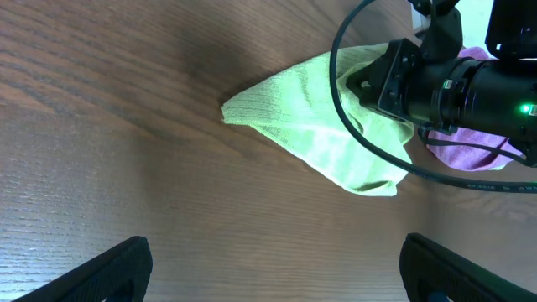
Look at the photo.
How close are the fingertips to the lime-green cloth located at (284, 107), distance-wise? 22.5 centimeters
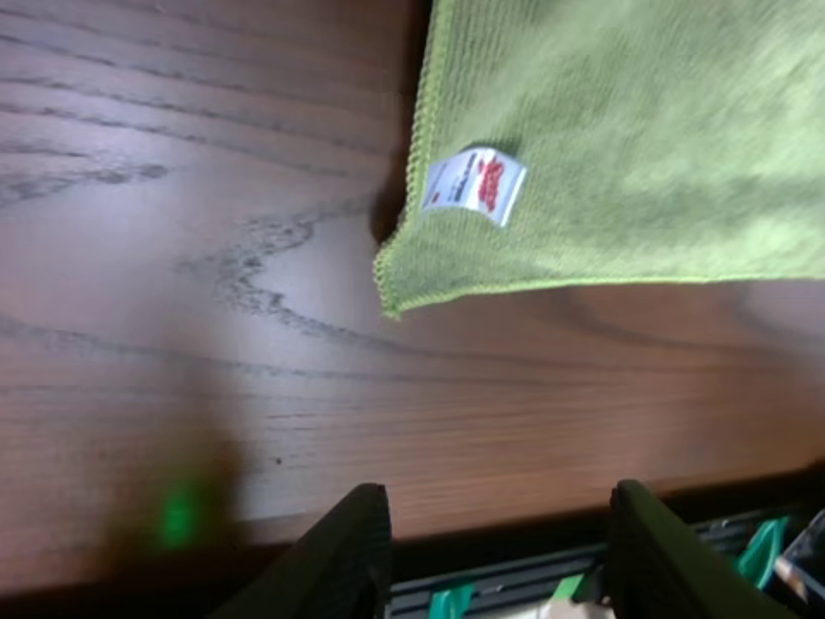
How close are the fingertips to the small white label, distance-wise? 10.4 centimeters
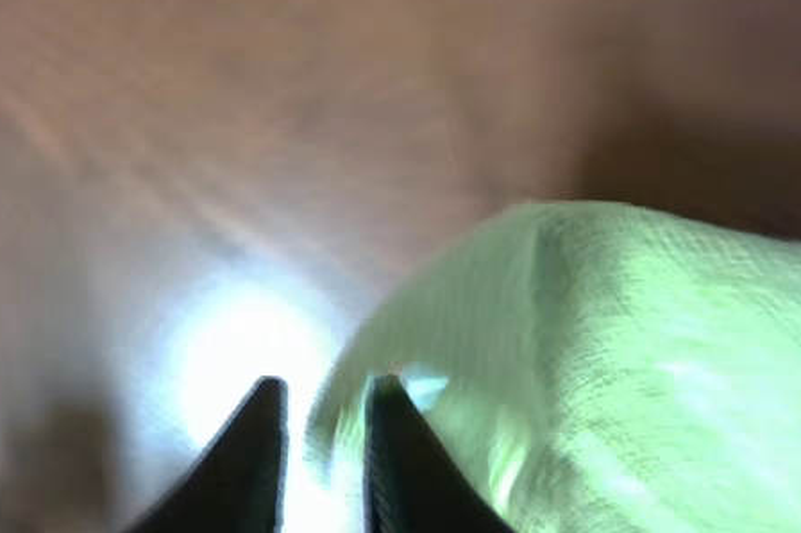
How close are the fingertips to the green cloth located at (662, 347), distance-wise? 17.5 centimeters
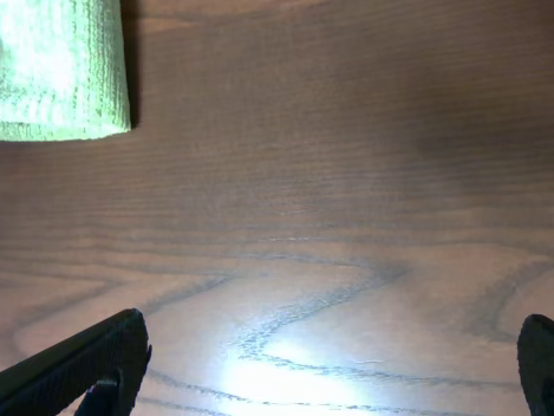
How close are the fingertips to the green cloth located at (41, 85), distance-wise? 26.9 centimeters
